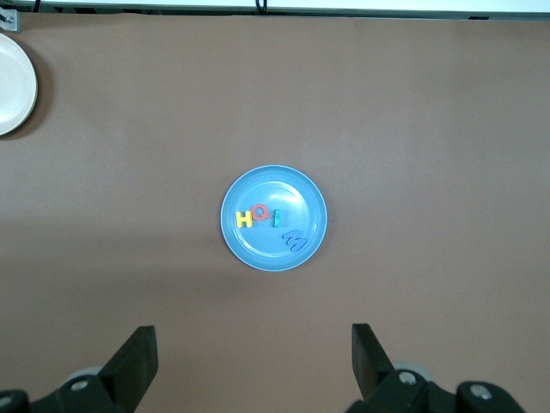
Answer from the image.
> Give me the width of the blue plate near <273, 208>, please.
approx. 19.6 cm
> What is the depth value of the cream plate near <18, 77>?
approx. 62.7 cm
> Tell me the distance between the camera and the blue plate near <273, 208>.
approx. 63.5 cm
